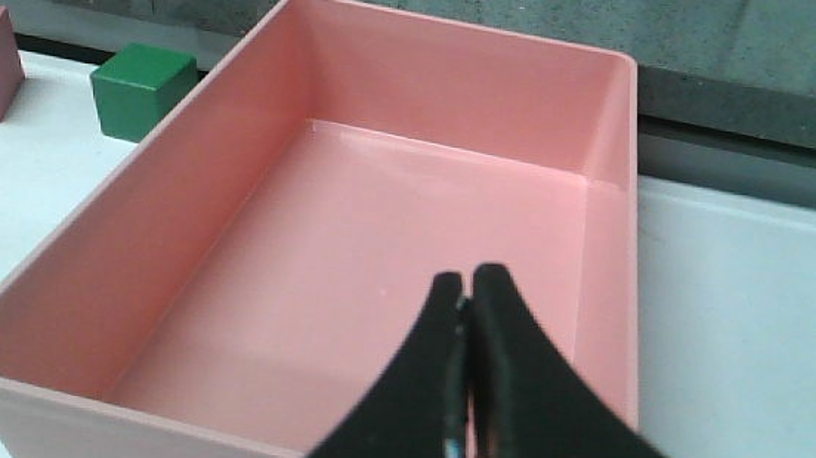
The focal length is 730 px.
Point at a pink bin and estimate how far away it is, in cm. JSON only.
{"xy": [206, 318], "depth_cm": 39.0}
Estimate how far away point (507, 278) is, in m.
0.11
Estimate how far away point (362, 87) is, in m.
0.52
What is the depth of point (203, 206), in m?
0.41
